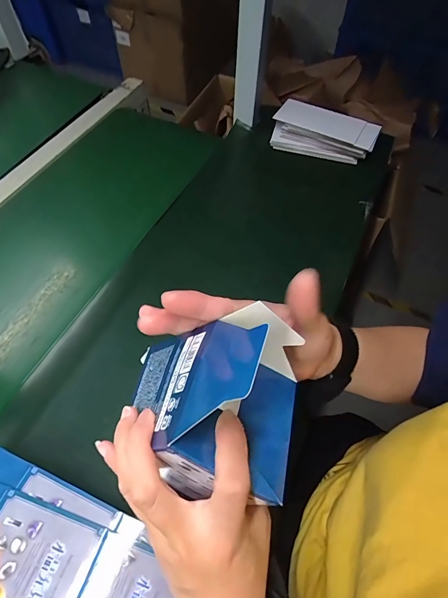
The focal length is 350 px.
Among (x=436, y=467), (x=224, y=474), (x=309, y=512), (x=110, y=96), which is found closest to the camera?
(x=224, y=474)

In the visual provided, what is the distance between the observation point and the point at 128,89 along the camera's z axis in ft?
2.38

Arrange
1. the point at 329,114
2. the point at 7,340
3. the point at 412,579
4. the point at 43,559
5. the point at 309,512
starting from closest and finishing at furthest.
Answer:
the point at 412,579 → the point at 43,559 → the point at 309,512 → the point at 7,340 → the point at 329,114

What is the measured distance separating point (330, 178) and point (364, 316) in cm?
77.1

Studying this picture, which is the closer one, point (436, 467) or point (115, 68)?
point (436, 467)

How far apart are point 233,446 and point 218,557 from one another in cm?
5.9

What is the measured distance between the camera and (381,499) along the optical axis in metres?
0.25

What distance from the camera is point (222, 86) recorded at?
3.924 ft

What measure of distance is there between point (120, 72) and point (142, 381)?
1.97 m

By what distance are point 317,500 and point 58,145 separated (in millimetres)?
817

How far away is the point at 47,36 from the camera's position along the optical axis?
1728 millimetres

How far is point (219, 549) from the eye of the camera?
0.18 metres

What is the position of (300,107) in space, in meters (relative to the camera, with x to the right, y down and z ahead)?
(0.142, -0.355, 0.645)

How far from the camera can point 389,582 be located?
0.699 ft

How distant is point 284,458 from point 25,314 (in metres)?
0.39

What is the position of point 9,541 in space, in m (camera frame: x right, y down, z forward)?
(-0.168, 0.190, 0.273)

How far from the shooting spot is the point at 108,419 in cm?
39.1

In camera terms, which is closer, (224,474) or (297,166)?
(224,474)

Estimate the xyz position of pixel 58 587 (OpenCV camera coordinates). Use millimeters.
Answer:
(-124, 217, 262)

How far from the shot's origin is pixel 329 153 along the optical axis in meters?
0.62

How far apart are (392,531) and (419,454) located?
2.05 inches

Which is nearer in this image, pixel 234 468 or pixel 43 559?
pixel 234 468

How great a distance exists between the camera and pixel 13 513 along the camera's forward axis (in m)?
0.28
